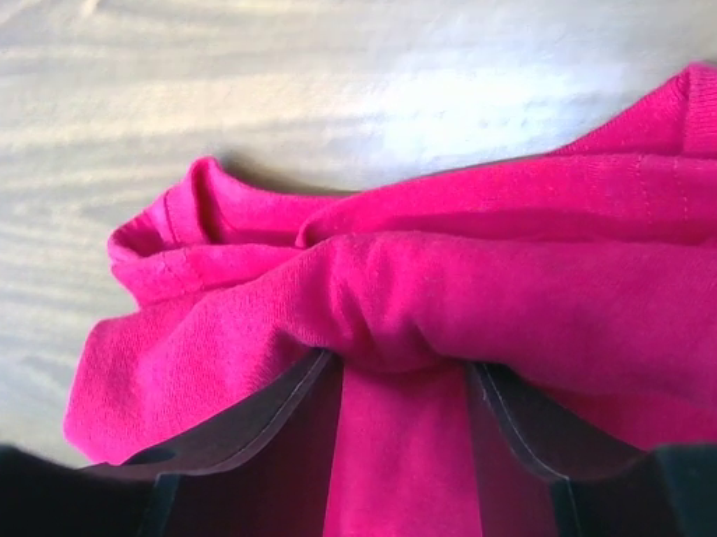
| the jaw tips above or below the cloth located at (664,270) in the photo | Below. |
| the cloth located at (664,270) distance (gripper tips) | 7.0 cm. |
